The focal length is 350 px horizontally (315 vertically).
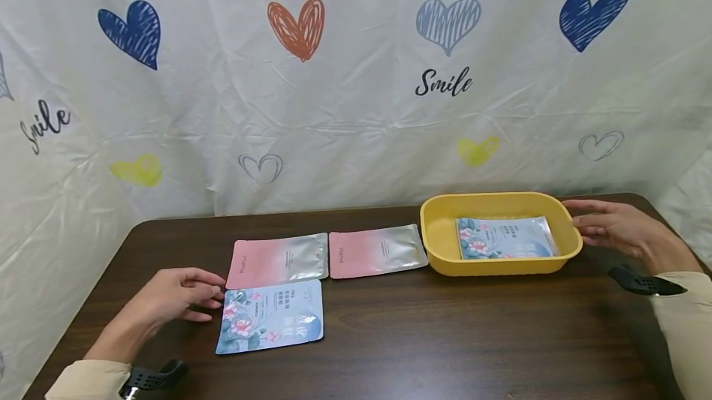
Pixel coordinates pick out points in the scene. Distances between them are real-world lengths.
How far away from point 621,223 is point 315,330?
461 millimetres

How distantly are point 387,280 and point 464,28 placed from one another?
0.416 metres

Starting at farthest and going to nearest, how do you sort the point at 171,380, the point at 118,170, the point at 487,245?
the point at 118,170 > the point at 487,245 > the point at 171,380

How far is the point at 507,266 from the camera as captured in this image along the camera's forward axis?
529 mm

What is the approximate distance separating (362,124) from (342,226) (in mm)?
235

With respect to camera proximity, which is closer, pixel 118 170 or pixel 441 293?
pixel 441 293

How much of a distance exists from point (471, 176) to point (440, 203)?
0.364ft

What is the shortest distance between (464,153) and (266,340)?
473mm

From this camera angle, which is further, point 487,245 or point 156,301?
point 487,245

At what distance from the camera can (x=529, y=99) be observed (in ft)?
1.832

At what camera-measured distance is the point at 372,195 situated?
0.706 m

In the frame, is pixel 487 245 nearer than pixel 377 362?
No

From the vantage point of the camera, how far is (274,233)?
2.205ft

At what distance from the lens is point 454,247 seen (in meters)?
0.587

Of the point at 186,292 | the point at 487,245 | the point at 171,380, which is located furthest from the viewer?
the point at 487,245

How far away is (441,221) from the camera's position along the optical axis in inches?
24.88

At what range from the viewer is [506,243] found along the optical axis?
0.578m

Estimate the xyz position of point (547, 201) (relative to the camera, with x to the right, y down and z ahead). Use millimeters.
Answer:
(336, 2, 593)

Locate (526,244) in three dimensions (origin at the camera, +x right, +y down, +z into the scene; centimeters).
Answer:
(29.0, 8.3, 57.0)

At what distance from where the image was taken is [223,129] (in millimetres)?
602

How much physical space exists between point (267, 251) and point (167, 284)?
17.4cm

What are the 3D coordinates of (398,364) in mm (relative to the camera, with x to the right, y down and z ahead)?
(56, 243, 449)

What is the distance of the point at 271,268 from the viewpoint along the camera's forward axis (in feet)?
1.996
